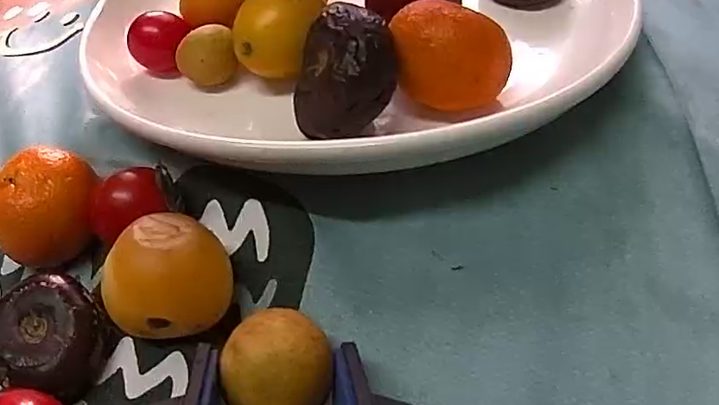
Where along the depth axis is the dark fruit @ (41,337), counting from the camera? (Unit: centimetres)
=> 15.0
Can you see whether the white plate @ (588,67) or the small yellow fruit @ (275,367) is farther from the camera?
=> white plate
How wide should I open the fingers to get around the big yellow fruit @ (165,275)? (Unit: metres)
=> 0.039
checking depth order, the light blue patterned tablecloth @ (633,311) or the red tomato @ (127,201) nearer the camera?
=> light blue patterned tablecloth
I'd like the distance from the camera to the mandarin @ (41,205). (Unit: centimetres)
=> 17.0
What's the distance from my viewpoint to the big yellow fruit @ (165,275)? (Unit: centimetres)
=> 14.1
